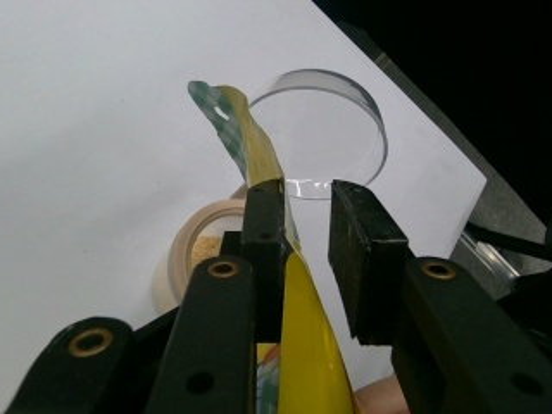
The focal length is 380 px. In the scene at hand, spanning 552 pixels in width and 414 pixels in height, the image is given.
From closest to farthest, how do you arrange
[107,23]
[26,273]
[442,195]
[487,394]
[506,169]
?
[487,394]
[26,273]
[107,23]
[442,195]
[506,169]

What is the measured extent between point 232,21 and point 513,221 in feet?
4.821

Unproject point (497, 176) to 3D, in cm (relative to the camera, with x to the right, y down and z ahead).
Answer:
(86.4, -11.8, 146.9)

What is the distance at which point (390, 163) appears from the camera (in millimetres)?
422

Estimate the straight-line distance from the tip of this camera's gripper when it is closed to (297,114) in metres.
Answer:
0.095

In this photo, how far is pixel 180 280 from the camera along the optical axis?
0.657 feet

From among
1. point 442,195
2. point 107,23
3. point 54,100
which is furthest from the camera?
point 442,195

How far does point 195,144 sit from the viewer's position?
33.4cm

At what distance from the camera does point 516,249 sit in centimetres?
127.6

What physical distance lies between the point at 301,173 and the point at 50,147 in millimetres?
200

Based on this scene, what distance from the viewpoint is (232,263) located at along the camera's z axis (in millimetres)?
77

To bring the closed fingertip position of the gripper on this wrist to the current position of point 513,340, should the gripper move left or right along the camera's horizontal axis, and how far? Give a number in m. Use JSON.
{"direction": "right", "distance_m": 0.028}

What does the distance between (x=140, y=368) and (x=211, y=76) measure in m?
0.340

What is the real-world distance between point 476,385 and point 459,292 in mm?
21

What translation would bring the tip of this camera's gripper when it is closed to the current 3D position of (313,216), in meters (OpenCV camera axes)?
(0.027, 0.007, 0.247)

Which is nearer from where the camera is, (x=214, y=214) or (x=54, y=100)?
(x=214, y=214)

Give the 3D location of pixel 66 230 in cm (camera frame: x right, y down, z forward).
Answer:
(-15.3, 1.7, 26.8)

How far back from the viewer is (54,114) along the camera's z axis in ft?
0.960

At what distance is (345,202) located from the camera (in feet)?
0.323

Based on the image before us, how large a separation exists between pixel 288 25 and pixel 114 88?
0.219m

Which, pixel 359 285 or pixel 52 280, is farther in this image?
pixel 52 280

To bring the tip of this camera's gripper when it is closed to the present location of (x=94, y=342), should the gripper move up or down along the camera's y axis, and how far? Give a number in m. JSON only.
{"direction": "down", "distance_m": 0.020}

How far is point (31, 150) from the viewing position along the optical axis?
277 mm

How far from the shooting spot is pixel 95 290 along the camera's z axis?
0.263 meters

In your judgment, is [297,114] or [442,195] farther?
[442,195]

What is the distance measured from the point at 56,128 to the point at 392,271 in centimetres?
29.7

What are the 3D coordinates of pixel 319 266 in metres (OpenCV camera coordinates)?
(0.040, 0.055, 0.345)
